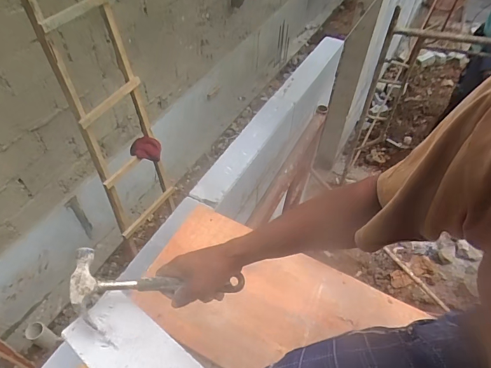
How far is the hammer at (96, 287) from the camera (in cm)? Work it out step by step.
Edges: (76, 261), (242, 289)
Actual span parallel to the image plane ≈ 25.3 cm
Span in pixels = √((242 - 76)² + (289 - 261)²) = 168 px
Focal length ≈ 350 px
Distance = focal length × actual span / span in pixels = 350 × 25.3 / 168 = 52.7 cm
